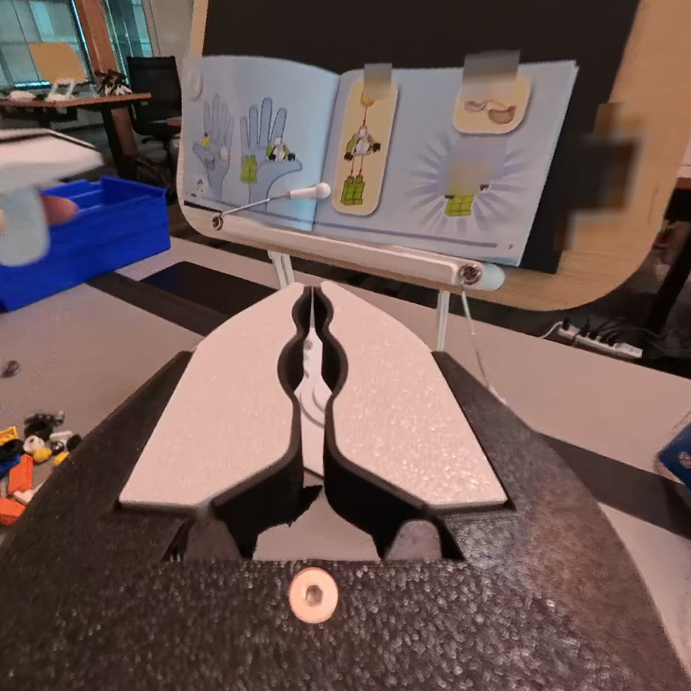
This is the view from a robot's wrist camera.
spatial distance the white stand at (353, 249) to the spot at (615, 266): 138 mm.
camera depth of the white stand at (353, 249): 251 mm.
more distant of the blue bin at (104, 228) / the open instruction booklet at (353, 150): The blue bin.
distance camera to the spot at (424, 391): 88 mm.
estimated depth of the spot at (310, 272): 2187 mm.
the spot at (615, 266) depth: 214 mm.
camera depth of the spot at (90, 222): 542 mm.
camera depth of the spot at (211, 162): 289 mm.
